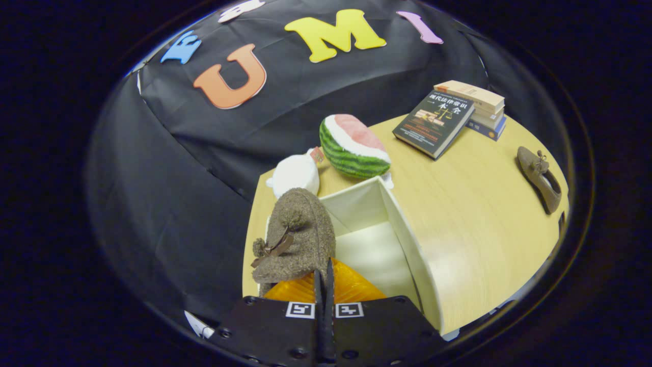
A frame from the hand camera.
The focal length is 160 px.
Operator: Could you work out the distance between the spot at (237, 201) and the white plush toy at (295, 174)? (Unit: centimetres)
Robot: 62.8 centimetres.
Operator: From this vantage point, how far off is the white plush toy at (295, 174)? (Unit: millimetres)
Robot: 422 millimetres.
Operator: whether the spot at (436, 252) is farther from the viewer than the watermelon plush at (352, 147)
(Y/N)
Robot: N.
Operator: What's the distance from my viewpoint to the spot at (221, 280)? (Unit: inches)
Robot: 21.8 inches.
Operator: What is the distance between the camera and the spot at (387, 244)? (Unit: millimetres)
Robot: 290 millimetres.
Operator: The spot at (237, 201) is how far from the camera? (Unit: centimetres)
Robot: 83.8 centimetres.
